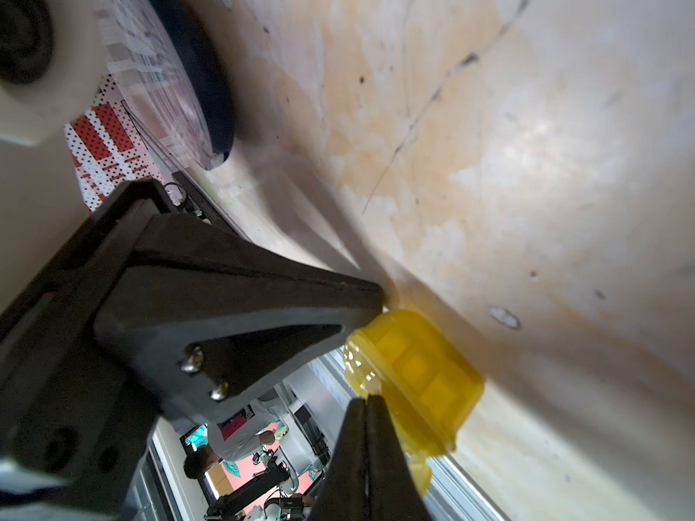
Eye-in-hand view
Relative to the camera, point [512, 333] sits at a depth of 71 millimetres.
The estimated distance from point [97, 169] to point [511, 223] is 616 millimetres.
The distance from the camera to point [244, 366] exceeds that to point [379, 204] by 34 millimetres.
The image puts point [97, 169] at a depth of 482 millimetres.
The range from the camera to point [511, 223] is 56 millimetres.
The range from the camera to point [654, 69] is 32 millimetres.
